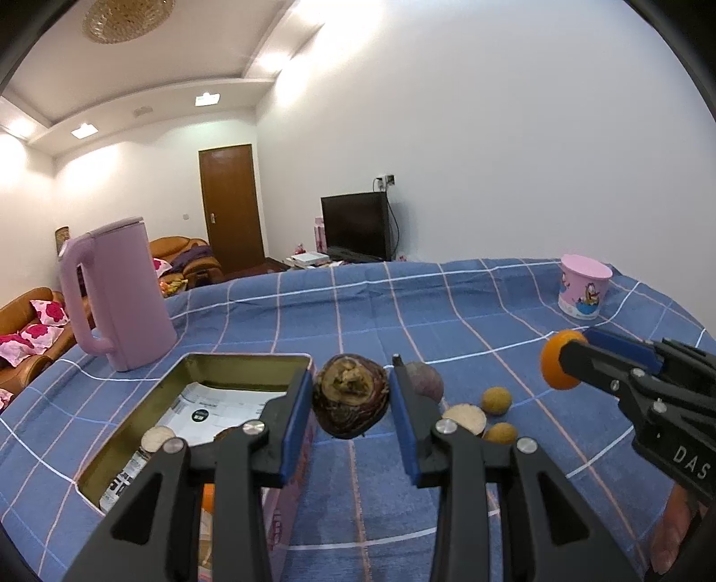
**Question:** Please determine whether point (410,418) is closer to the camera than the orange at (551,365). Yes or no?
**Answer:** yes

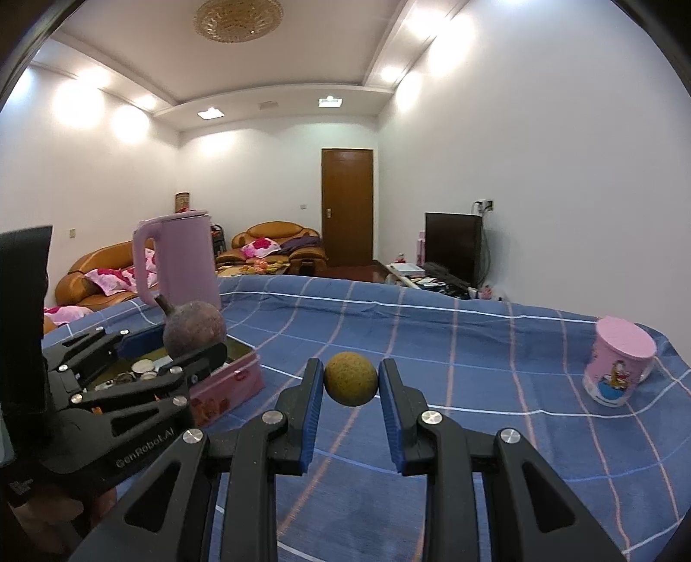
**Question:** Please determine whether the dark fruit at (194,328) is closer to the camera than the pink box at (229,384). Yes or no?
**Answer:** yes

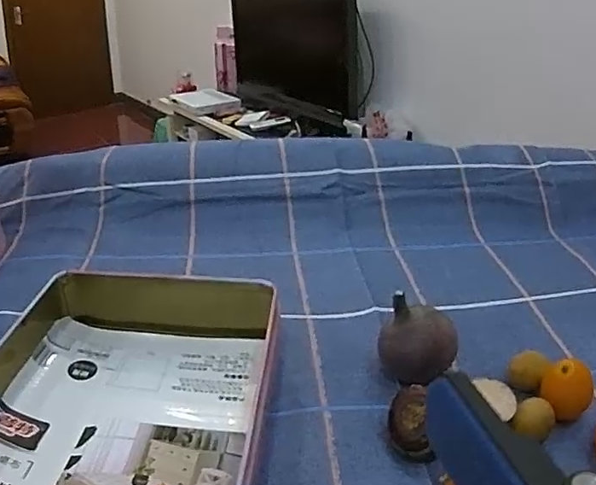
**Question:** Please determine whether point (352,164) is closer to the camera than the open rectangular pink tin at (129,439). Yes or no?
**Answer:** no

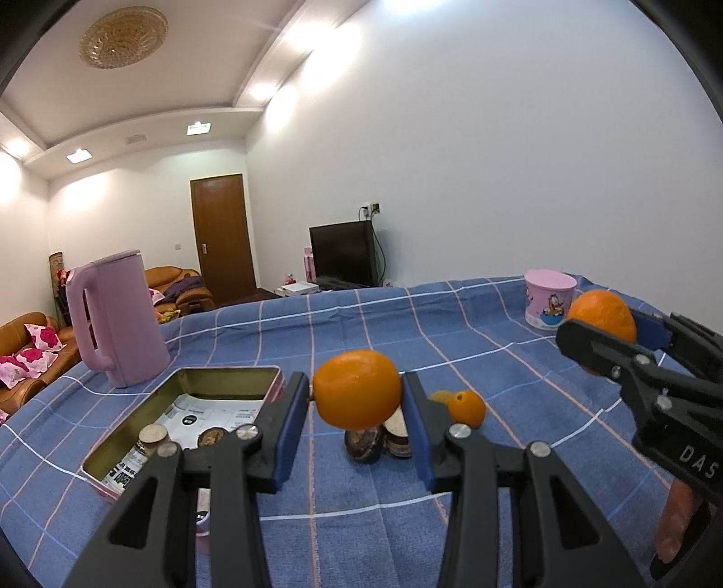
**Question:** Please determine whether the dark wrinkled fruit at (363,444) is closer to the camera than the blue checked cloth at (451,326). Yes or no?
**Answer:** yes

